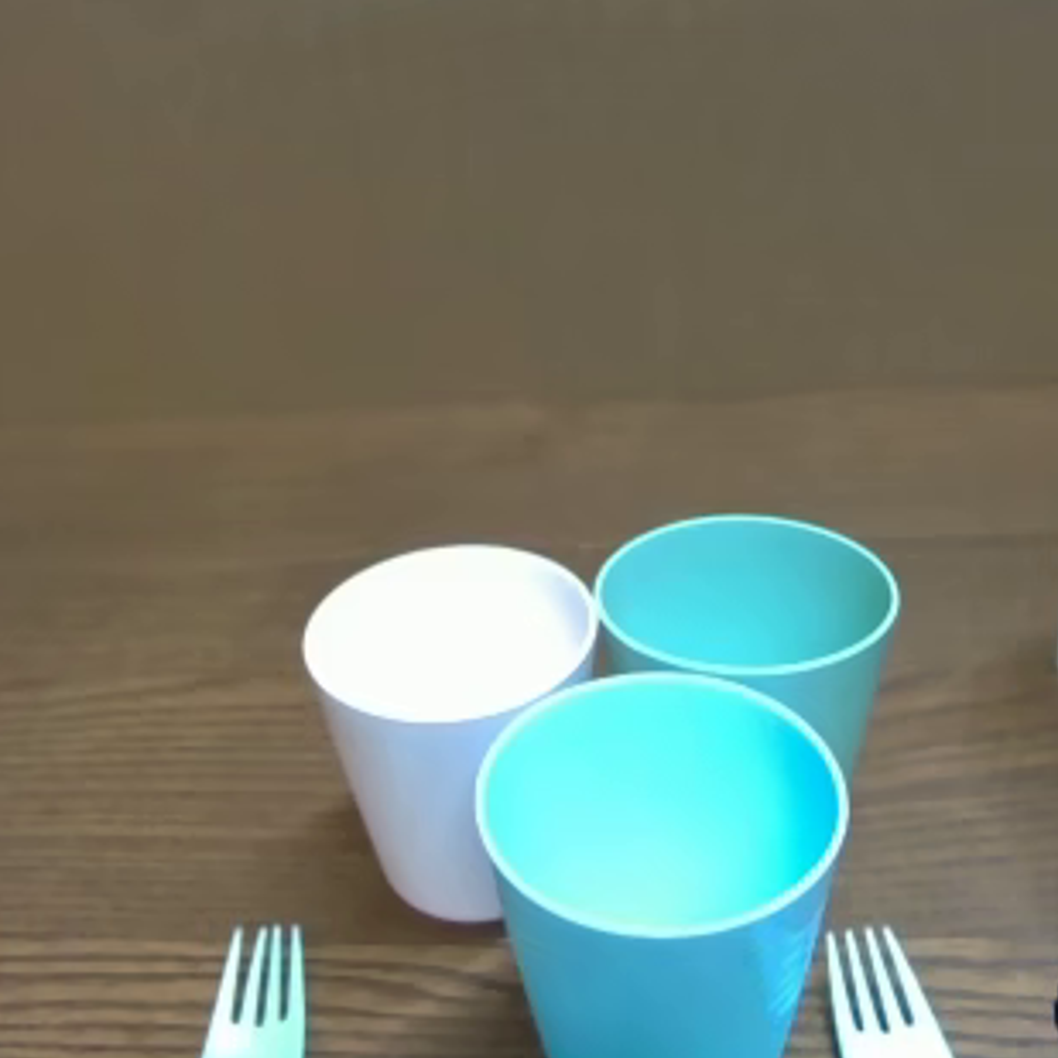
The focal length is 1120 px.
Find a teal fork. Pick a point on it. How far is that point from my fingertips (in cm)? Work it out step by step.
Where the fingertips would meet: pixel (517, 938), depth ≈ 9.5 cm
Teal fork: pixel (255, 1042), depth ≈ 27.4 cm
Forward = object depth - fingertip depth = 27.4 - 9.5 = 17.9 cm
Right of the fingertips ≈ -6.7 cm
Down from the fingertips ≈ 8.9 cm
Distance = sqrt(forward^2 + right^2 + down^2) = sqrt(17.9^2 + (-6.7)^2 + 8.9^2) = 21.1 cm
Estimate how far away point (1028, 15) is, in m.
0.505
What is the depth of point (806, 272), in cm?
57.5
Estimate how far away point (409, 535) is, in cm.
50.1
